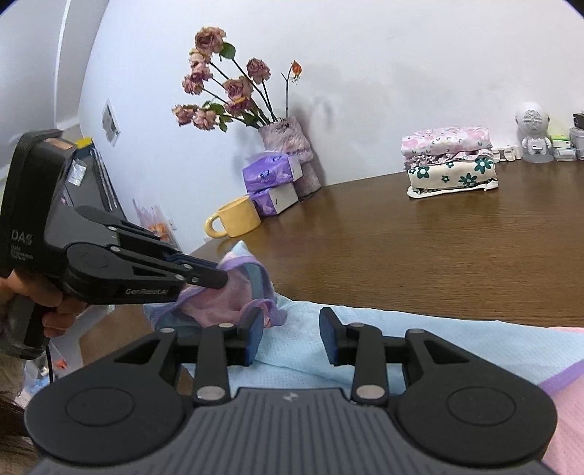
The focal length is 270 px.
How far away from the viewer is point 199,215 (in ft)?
4.85

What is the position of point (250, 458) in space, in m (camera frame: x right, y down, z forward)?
(-0.007, 0.036, 0.035)

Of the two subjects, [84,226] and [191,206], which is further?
[191,206]

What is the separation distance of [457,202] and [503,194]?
8.7 cm

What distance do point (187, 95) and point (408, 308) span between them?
49.37 inches

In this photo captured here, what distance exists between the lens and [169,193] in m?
1.59

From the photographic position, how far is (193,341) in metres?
0.09

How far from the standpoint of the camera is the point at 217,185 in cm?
122.7

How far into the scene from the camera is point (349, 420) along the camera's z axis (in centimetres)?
4.6

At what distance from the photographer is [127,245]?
0.655 feet

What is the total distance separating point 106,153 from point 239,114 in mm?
2223

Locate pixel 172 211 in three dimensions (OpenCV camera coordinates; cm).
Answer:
(-78.5, -23.4, 166.6)

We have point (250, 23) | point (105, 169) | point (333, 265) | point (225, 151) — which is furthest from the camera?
point (105, 169)

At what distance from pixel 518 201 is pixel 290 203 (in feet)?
1.86

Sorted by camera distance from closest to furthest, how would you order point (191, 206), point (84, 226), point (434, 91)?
point (84, 226)
point (434, 91)
point (191, 206)

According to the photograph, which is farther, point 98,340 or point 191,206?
point 191,206

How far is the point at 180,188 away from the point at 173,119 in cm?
41.3

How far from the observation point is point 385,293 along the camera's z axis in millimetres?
261

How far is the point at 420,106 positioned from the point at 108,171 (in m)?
2.86

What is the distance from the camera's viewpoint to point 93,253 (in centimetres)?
14.3

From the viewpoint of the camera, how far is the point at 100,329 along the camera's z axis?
464 mm

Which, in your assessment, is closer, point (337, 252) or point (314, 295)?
point (314, 295)

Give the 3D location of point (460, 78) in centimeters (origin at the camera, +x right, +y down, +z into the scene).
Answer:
(39.6, -39.6, 45.8)
